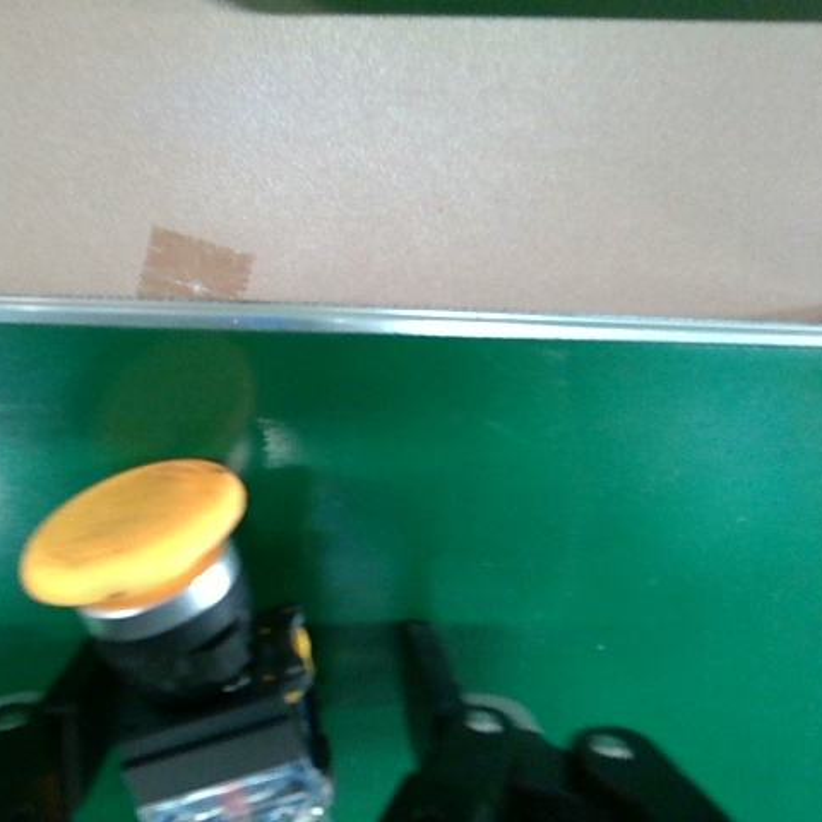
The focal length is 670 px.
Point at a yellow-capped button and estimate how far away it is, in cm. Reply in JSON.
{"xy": [131, 540], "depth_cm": 11.8}
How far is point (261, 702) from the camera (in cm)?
11.8
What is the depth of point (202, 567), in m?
0.12
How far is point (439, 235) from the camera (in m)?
0.19
